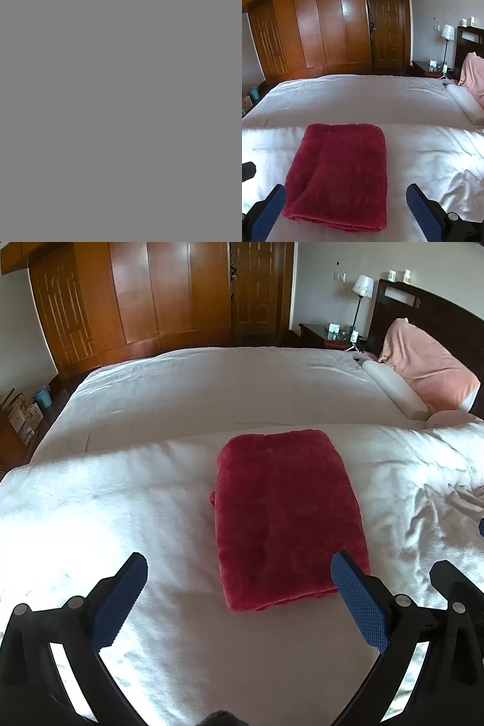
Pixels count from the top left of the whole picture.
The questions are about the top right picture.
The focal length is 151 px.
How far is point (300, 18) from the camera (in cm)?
169.0
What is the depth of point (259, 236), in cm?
6.9
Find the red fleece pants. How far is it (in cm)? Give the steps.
Location: (342, 174)
Edge pixels: (286, 176), (387, 178)
Size in pixels = sqrt((387 - 286)**2 + (178 - 176)**2) = 101 px
Physical size ~ 26.5 cm
Depth = focal length * physical size / size in pixels = 151 * 26.5 / 101 = 39.6 cm
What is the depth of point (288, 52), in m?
2.15
